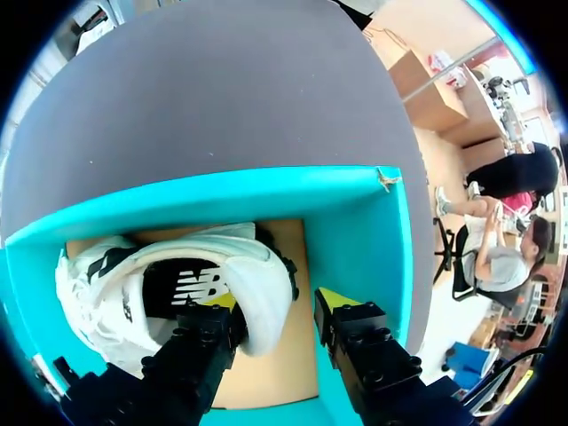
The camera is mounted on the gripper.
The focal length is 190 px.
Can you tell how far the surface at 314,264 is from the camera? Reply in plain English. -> Somewhere near 17.8 cm.
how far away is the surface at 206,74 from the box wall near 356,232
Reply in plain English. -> About 26.9 cm apart.
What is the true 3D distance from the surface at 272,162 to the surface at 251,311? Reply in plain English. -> I'd say 16.1 cm.
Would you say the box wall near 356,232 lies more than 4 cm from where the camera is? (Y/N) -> Y.
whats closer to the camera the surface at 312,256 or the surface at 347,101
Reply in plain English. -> The surface at 312,256, by the look of it.
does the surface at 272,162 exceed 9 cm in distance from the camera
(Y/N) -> Y.
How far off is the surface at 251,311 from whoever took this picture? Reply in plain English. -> Estimated at 7.4 cm.
